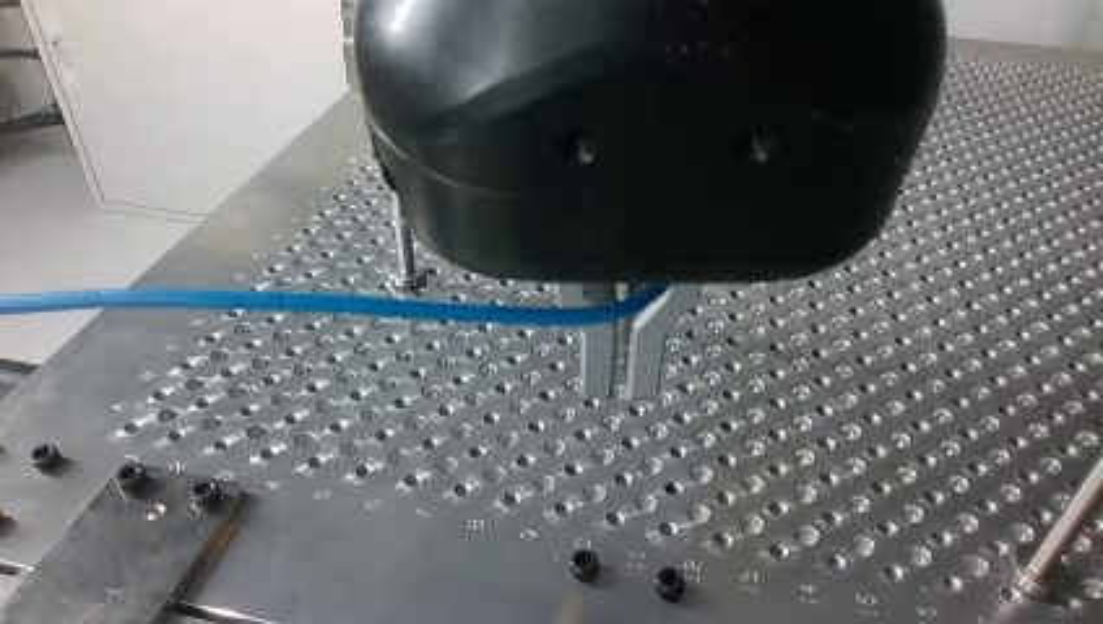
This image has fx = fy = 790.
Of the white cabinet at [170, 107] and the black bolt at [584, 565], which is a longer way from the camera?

white cabinet

